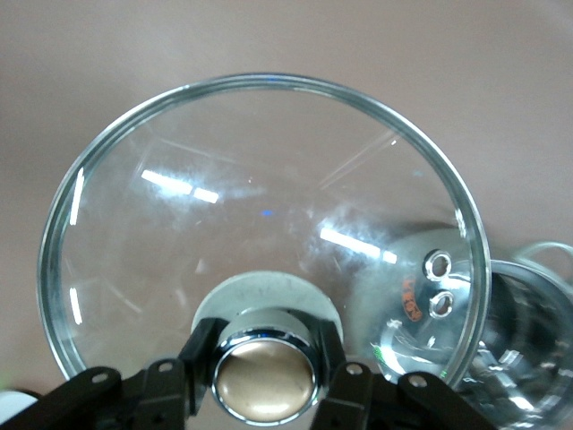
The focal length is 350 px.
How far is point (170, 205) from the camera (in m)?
0.22
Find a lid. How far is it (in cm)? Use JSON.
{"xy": [331, 217], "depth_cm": 39.5}
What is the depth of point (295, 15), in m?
0.43
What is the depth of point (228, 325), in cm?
13.9
